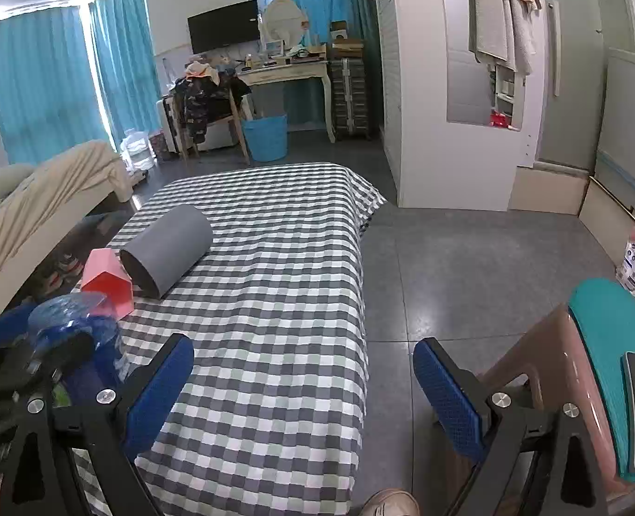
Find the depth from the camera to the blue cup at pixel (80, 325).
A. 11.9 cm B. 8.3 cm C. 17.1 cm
A. 11.9 cm
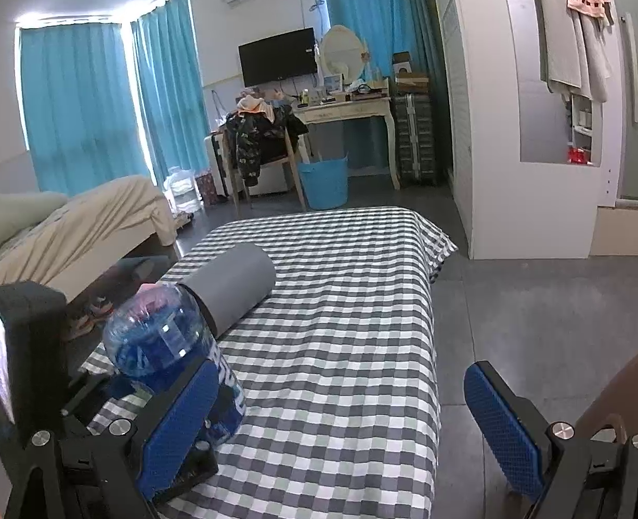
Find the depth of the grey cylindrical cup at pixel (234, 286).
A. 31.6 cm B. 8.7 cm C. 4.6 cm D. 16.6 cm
A. 31.6 cm
